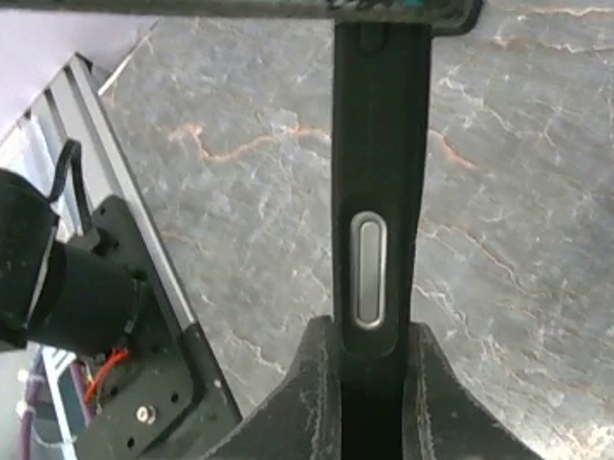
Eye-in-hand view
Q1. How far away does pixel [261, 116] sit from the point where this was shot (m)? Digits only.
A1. 0.46

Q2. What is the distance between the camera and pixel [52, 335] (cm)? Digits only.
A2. 41

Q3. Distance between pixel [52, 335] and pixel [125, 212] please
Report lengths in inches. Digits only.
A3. 5

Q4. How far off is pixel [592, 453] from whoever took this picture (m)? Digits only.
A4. 0.25

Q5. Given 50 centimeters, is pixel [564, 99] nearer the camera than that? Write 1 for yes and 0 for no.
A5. 1

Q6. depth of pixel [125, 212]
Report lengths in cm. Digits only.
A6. 50

